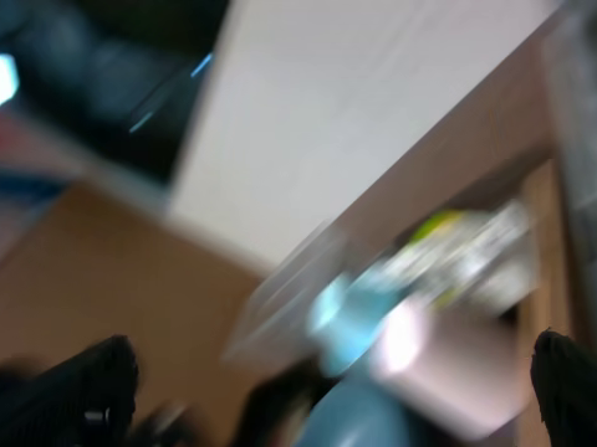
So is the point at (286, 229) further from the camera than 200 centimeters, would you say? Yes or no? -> no
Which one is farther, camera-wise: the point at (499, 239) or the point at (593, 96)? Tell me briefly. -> Looks like the point at (499, 239).
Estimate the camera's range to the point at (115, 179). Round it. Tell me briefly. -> Estimated at 119 centimeters.
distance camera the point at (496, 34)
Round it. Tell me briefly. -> 51 centimeters or so.
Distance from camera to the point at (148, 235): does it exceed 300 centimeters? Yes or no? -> no
